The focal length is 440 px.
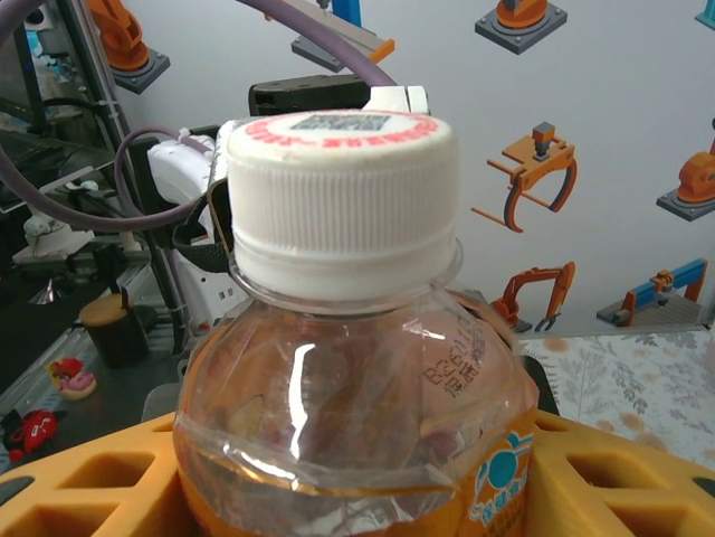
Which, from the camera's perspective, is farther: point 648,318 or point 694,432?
point 648,318

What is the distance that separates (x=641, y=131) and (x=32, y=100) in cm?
86.3

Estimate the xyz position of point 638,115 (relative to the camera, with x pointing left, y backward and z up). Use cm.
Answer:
(-42.6, -66.3, 23.0)

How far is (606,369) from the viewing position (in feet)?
2.314

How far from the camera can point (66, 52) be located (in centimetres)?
62.1

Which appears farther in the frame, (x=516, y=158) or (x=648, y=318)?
(x=648, y=318)

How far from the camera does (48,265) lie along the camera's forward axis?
3.879 feet

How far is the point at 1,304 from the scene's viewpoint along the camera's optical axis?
3.518 feet

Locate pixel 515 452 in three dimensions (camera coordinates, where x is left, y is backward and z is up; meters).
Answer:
(-0.025, -0.069, -0.029)

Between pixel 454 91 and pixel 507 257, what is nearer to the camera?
pixel 454 91

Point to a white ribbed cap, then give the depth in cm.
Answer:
(337,201), 5.8 cm

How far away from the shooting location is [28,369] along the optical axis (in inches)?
33.31

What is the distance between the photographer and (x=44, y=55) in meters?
0.622

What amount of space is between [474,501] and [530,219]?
2.484ft

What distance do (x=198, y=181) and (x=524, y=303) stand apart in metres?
0.687

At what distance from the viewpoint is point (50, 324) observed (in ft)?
3.212

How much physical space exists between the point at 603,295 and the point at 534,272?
14.9 cm

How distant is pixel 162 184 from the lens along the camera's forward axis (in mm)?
404
